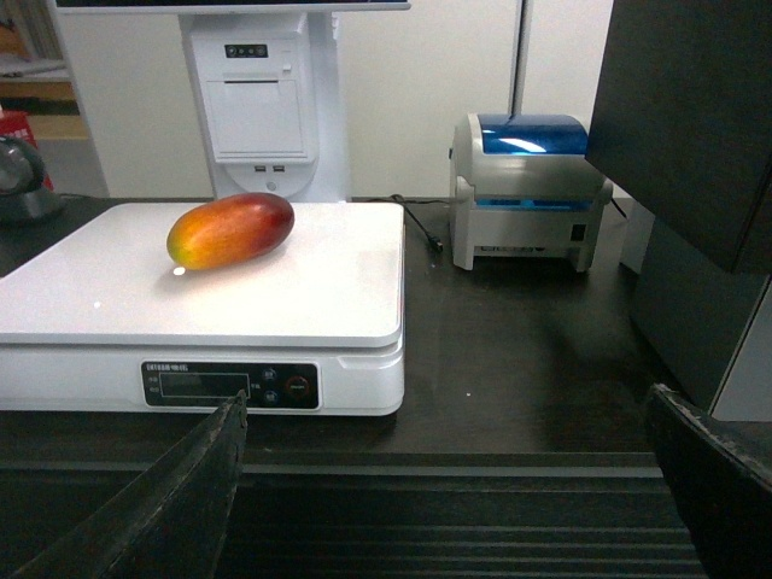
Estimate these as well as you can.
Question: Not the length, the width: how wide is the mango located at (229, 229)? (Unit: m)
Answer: Roughly 0.057 m.

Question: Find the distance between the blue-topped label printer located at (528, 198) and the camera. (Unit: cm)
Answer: I'd estimate 56.4 cm.

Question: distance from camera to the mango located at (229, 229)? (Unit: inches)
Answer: It's 16.0 in away.

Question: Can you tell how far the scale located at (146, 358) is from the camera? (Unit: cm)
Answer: About 35.0 cm.

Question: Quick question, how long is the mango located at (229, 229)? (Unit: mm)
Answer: Somewhere around 112 mm.

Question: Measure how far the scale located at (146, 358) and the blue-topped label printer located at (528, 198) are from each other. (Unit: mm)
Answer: Somewhere around 429 mm.

